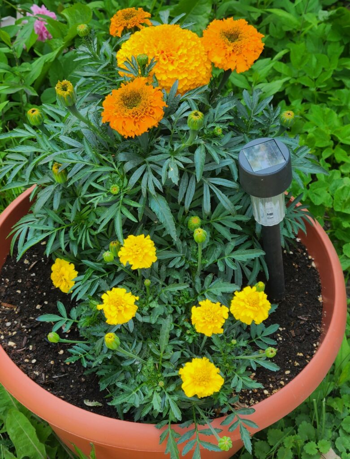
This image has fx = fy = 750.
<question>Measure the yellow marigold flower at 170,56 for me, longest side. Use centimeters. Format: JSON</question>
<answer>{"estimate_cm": 10.7}</answer>
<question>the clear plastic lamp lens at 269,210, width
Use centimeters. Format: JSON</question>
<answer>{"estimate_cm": 3.7}</answer>
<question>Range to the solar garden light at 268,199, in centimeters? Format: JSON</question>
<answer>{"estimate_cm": 86.8}</answer>
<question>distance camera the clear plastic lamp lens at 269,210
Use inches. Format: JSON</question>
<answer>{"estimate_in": 34.7}</answer>
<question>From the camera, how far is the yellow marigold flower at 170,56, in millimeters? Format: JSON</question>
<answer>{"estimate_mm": 893}</answer>
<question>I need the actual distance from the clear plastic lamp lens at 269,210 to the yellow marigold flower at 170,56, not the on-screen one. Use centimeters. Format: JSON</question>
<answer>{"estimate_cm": 21.7}</answer>
